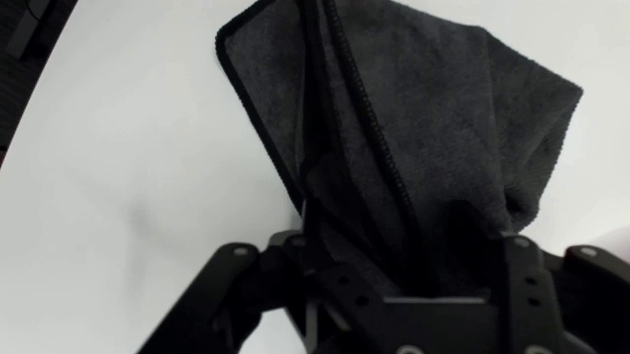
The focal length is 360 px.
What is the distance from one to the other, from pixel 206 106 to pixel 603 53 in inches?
9.21

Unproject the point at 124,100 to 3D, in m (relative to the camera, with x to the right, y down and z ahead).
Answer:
(-0.132, -0.053, 0.247)

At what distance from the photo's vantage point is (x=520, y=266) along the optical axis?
0.335 feet

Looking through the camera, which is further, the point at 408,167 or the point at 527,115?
the point at 527,115

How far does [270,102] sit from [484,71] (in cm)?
12.1

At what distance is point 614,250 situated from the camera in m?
0.194

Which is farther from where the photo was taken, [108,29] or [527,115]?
[108,29]

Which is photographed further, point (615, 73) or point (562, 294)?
point (615, 73)

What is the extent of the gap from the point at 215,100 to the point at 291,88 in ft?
0.170

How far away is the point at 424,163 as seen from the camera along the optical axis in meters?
0.158

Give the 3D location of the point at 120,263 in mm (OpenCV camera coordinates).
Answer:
(-133, 58, 244)

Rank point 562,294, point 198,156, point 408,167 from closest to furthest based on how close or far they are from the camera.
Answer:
point 562,294, point 408,167, point 198,156

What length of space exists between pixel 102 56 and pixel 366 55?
0.194 metres

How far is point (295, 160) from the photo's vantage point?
0.220 m

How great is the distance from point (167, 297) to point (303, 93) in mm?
160

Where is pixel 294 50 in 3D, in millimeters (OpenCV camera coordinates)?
(-14, -80, 224)

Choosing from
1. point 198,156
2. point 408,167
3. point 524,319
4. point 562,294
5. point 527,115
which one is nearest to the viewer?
point 524,319

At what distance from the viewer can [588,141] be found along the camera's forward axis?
0.199 m

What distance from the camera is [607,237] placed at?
7.68 inches

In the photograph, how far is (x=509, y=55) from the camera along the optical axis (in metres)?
0.197

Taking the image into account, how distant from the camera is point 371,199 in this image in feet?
0.523

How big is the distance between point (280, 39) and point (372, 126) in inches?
4.16

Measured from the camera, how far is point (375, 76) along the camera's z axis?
165 millimetres
